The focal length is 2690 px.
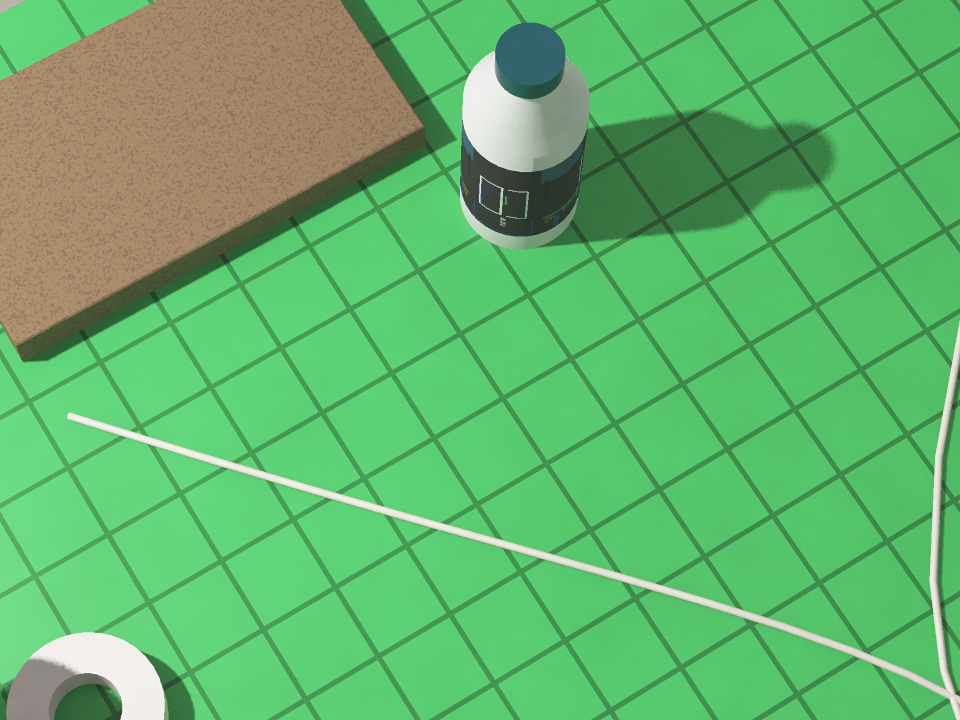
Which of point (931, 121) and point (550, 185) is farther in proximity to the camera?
point (931, 121)

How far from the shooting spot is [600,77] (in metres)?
1.299

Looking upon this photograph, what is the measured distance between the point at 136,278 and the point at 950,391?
378mm

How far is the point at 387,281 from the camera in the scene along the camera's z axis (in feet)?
4.129

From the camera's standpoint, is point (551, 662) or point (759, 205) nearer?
point (551, 662)

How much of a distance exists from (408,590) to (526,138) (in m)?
0.210

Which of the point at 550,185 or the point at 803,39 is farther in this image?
the point at 803,39

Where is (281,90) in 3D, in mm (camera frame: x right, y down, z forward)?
(-94, -127, 1269)

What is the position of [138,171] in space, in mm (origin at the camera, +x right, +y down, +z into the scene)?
(-159, -88, 1252)

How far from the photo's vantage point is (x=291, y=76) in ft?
4.172

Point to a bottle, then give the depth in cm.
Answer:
[523, 139], 116.5 cm

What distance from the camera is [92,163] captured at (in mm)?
1253

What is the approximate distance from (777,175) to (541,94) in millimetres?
181

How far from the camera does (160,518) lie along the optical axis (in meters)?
1.215

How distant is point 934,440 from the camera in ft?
4.055

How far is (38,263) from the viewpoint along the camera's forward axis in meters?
1.235

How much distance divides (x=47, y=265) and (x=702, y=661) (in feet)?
1.144

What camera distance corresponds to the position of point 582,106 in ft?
3.852
